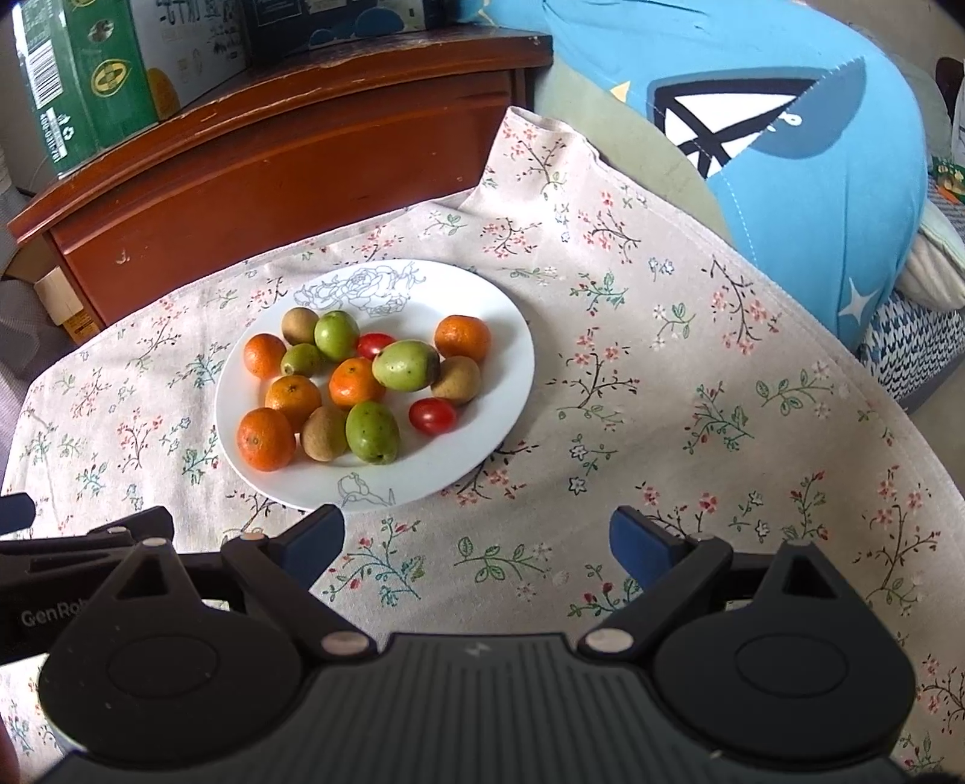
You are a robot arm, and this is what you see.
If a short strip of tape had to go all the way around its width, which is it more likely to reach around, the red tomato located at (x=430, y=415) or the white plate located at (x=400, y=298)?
the red tomato

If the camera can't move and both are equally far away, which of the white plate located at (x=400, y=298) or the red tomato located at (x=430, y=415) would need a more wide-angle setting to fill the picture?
the white plate

